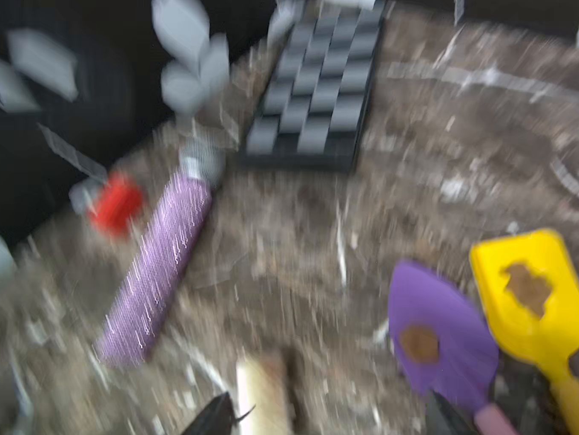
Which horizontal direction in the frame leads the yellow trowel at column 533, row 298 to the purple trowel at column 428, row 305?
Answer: Left.
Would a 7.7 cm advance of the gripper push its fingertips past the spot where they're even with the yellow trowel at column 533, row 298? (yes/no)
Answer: No.
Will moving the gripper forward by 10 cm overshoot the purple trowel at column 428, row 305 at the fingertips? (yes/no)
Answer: No.
